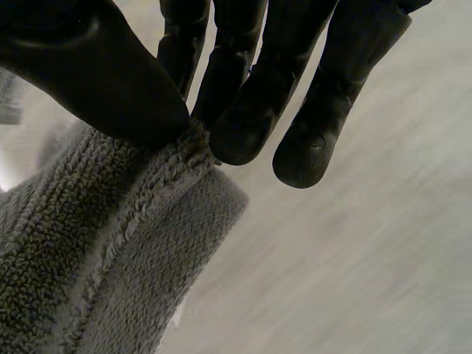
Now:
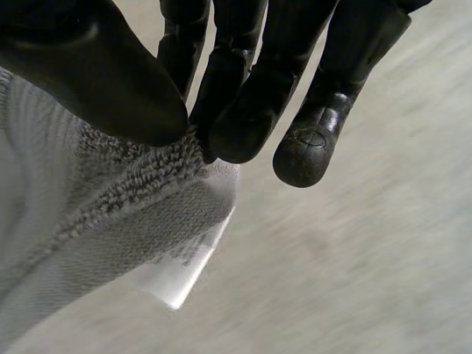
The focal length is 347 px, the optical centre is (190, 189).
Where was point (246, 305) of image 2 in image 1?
[412, 267]
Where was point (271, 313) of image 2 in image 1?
[445, 269]
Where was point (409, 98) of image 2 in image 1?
out of view
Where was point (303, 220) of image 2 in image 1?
[452, 160]
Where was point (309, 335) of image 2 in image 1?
out of view
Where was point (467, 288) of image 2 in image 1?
out of view
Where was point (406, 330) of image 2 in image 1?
out of view
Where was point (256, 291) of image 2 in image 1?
[420, 249]
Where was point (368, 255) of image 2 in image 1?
out of view
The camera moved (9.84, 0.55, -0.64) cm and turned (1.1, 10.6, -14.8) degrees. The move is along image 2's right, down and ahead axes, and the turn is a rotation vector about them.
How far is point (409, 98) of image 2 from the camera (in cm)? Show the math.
Match in image 1: out of view, so can't triangulate
Depth ≈ 63.1 cm
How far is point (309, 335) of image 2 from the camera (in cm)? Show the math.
Match in image 1: out of view, so can't triangulate
Depth ≈ 53.2 cm
